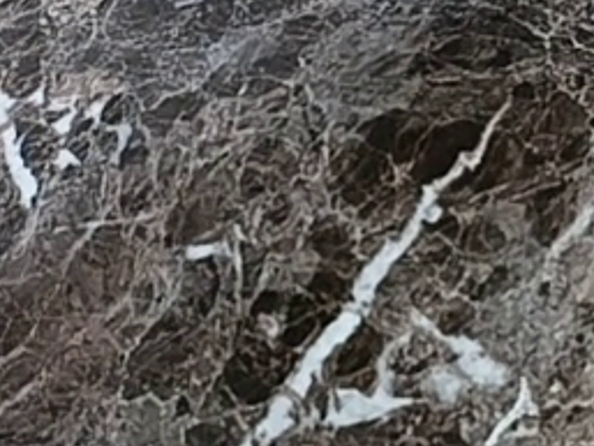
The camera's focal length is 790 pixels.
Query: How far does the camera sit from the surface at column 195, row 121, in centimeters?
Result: 21.2 centimeters
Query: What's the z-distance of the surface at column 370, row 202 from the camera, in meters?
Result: 0.199 meters
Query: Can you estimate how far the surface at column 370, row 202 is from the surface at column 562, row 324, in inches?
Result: 2.2 inches
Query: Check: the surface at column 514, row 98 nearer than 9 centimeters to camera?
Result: No
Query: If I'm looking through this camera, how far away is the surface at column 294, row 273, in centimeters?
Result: 19.6 centimeters
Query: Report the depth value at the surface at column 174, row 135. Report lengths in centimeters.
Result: 21.2 centimeters
